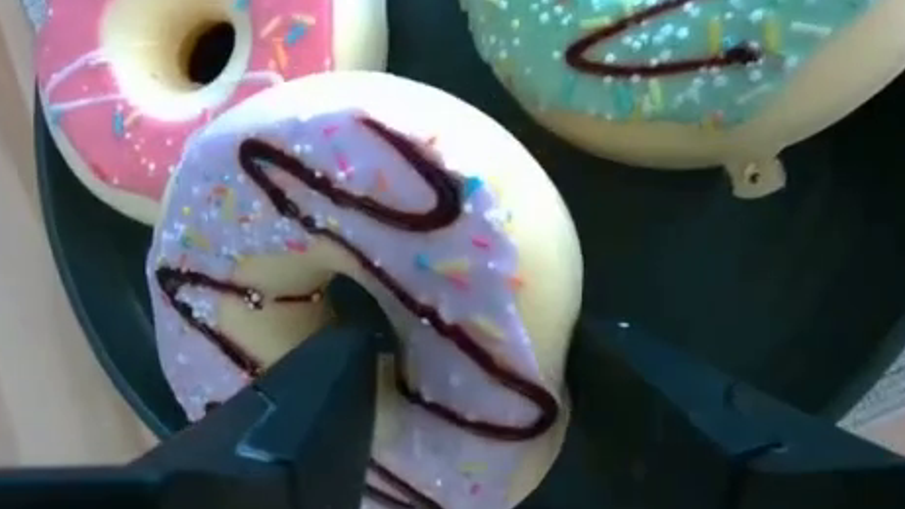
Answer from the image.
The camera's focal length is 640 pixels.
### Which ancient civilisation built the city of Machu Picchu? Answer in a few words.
The Inca

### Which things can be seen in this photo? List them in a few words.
Three decorated donuts, a dark dish, black gripper fingers

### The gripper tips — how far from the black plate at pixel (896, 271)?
7 centimetres

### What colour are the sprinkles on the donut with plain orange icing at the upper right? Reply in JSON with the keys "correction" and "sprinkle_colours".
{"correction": "The icing on the upper right donut is mint green, not orange.", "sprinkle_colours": ["white", "yellow", "green"]}

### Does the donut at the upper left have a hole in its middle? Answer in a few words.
Yes, it does.

